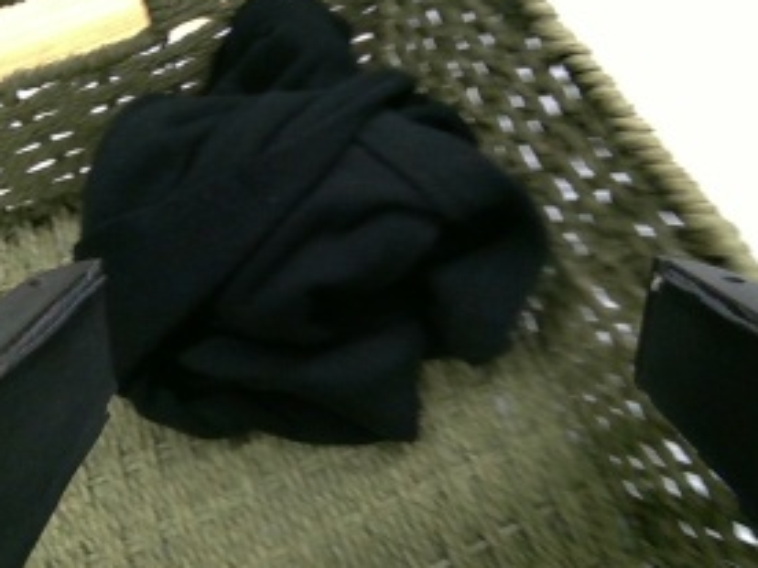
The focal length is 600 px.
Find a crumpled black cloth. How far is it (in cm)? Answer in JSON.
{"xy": [308, 262], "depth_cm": 14.2}
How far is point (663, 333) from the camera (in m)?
0.09
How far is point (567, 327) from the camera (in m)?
0.19
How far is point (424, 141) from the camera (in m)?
0.15
